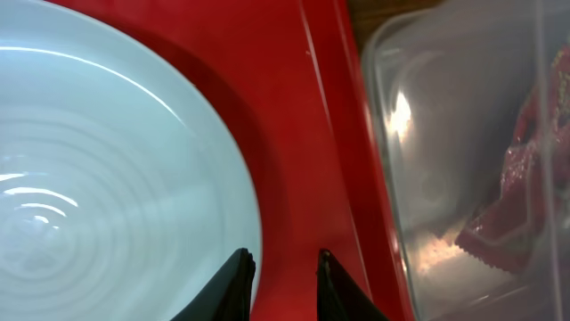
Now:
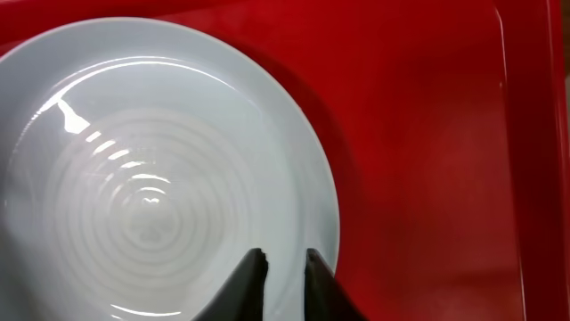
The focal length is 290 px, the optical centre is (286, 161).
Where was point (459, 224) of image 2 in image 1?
[291, 201]
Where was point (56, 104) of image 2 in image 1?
out of view
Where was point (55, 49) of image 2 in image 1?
out of view
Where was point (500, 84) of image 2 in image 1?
[309, 55]
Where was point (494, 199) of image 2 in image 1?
[321, 171]
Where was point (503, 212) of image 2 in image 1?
[331, 183]
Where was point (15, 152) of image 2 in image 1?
out of view
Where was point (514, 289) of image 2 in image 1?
[352, 254]
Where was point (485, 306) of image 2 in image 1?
hidden
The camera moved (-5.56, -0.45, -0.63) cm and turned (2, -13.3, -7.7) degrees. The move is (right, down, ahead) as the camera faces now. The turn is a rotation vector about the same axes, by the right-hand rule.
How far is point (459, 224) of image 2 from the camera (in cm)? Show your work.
In image 1: (291, 201)
Lens distortion: small
With the camera's turn undone = (291, 201) rotated by (-2, 13.3, 7.7) degrees = (353, 218)
Disparity in x = 353 - 459 = -106 px
Pixels from centre = 353 - 286 = 67 px
Depth = (focal length * move right - pixels from centre * move ahead) / disparity = (290 * (-5.56) - 67 * (-0.63)) / (-106) = (-1612.4 - (-42.21)) / (-106) = -1570.19 / (-106) = 14.8 cm
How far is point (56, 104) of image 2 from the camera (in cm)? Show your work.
In image 1: out of view, so can't triangulate
Depth ~ 14.5 cm
